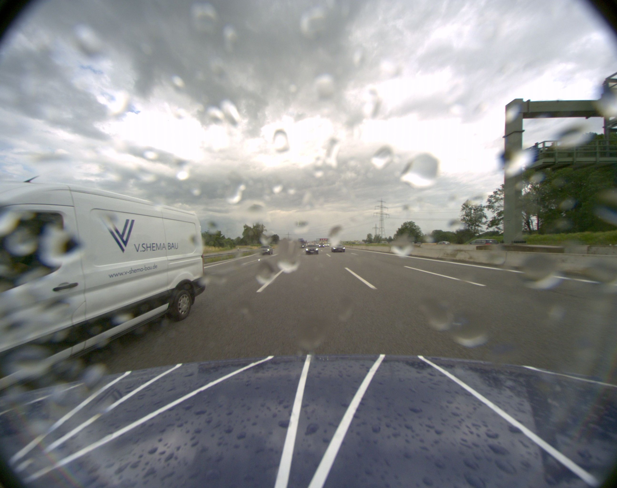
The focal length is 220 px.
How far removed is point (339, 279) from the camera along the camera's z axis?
971 centimetres

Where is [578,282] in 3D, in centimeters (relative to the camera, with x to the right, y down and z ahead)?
(962, 127, 777)

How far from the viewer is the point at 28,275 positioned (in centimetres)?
232

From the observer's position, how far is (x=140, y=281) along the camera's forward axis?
344 cm

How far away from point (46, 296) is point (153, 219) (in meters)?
1.94

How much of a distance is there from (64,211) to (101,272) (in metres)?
0.83

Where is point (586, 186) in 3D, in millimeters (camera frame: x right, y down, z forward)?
(75415, -16146, 59055)

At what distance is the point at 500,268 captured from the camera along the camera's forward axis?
11.7 meters

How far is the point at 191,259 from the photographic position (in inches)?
199

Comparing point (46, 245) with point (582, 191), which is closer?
point (46, 245)

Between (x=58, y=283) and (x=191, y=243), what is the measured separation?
2.71m

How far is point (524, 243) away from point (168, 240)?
18172mm

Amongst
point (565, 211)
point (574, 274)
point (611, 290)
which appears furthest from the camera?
point (565, 211)

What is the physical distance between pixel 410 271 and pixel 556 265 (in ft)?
18.6

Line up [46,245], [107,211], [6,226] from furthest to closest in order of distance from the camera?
[107,211]
[46,245]
[6,226]

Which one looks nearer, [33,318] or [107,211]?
[33,318]

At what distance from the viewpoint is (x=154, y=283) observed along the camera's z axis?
148 inches

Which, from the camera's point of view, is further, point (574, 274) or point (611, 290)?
point (574, 274)

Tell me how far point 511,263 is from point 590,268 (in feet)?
10.5

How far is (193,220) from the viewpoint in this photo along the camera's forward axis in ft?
17.4

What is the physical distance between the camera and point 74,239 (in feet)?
8.46

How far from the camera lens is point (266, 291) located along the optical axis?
7.71m

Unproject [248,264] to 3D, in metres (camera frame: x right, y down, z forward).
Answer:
(-5.32, 1.53, 18.79)
